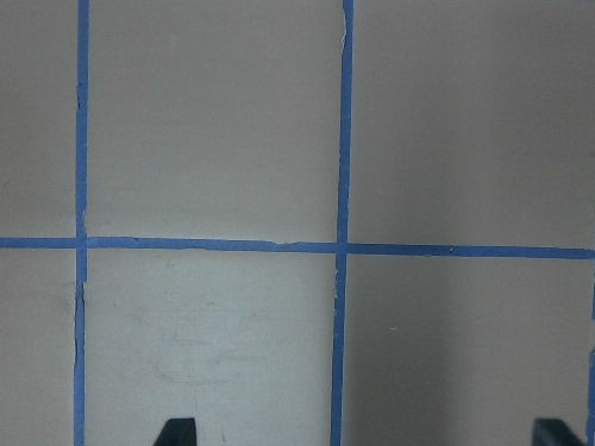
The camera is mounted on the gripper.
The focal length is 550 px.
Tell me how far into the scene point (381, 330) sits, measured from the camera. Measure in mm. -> Point (381, 330) sits 504 mm from the camera.
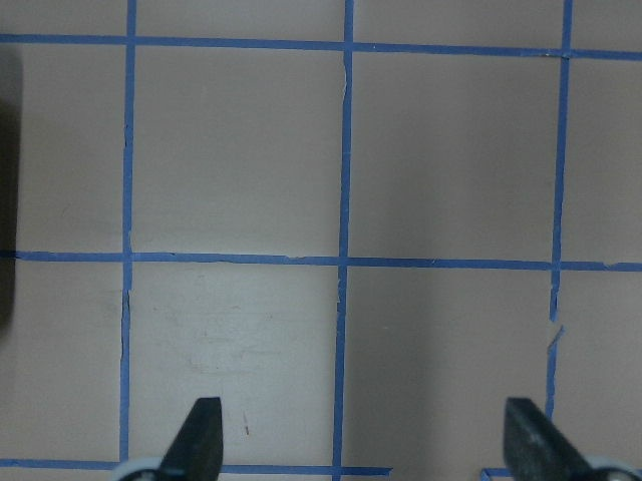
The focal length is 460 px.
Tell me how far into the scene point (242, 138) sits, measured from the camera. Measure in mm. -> Point (242, 138) sits 508 mm from the camera.
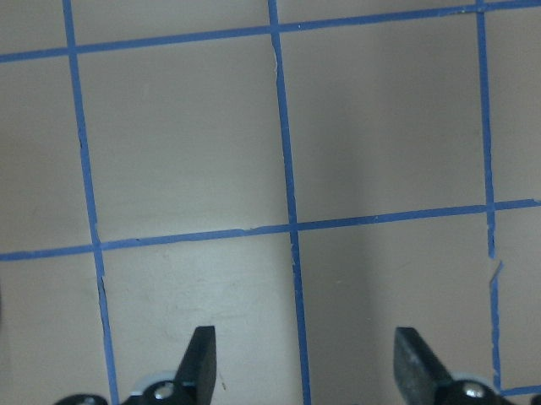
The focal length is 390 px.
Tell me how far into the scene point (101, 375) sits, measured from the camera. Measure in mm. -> Point (101, 375) sits 486 mm from the camera.
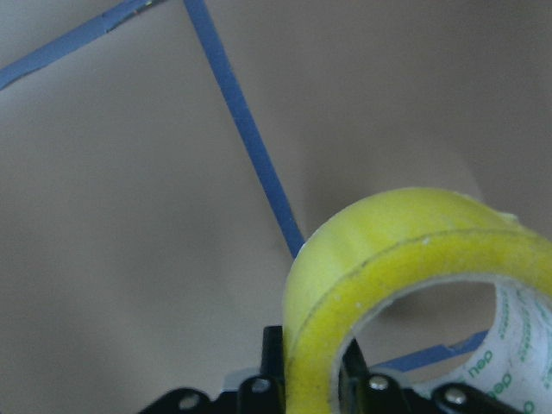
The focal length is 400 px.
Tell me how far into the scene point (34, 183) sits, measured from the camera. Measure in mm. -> Point (34, 183) sits 236 mm from the camera.
